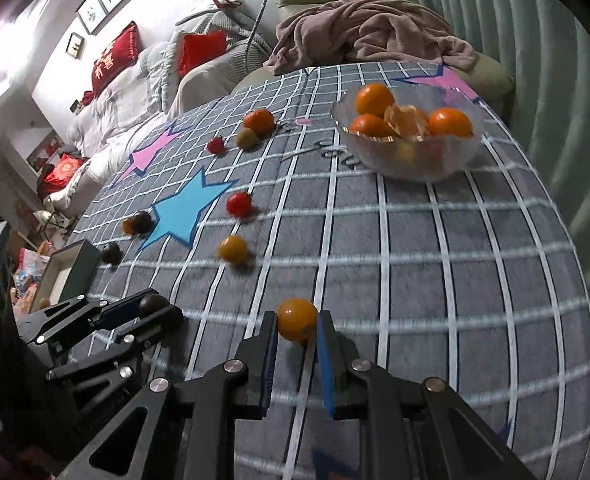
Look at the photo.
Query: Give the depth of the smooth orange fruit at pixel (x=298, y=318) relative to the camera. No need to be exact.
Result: 0.12 metres
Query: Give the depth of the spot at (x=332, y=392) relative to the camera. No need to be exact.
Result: 0.06 metres
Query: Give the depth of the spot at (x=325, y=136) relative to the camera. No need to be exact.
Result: 0.25 metres
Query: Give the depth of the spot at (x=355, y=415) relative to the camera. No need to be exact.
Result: 0.06 metres
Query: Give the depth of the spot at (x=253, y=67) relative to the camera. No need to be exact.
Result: 0.96 metres
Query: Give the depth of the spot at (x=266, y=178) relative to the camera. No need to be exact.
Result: 0.23 metres
